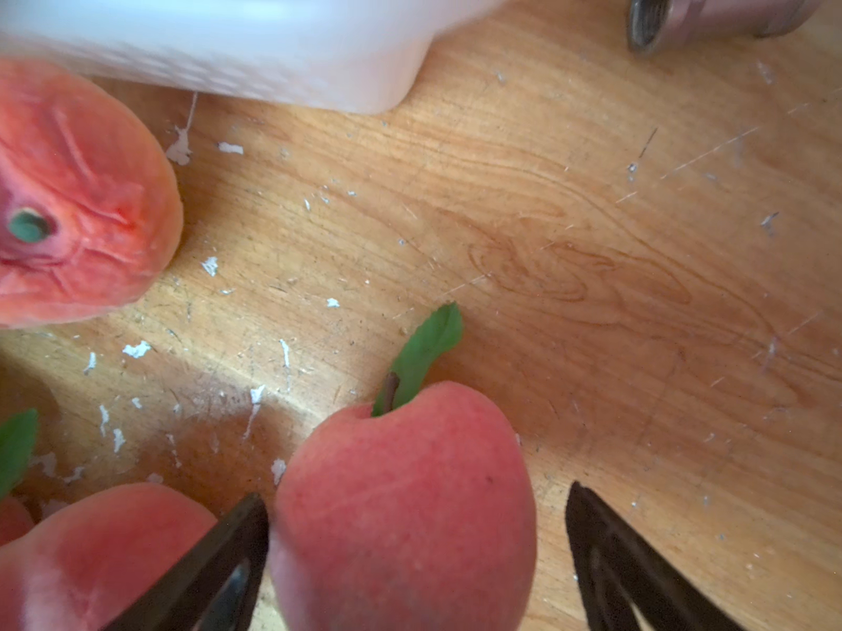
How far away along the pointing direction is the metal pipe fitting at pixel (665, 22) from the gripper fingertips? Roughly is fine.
0.07m

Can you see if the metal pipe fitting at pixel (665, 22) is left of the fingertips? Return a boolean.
false

